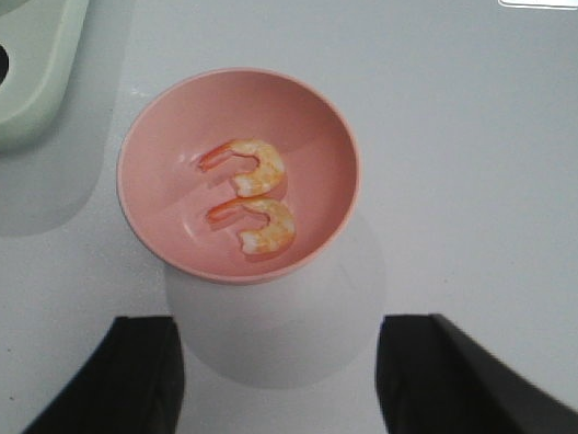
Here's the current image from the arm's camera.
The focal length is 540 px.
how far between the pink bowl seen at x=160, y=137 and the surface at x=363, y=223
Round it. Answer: 0.14 meters
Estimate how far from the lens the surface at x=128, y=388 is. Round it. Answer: 0.09 meters
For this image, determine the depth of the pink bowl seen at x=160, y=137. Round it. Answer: 0.32 meters
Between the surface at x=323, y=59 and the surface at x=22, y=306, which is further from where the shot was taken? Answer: the surface at x=323, y=59
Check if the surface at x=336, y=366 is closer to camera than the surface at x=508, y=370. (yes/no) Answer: no
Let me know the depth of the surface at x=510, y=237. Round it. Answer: 0.35 meters
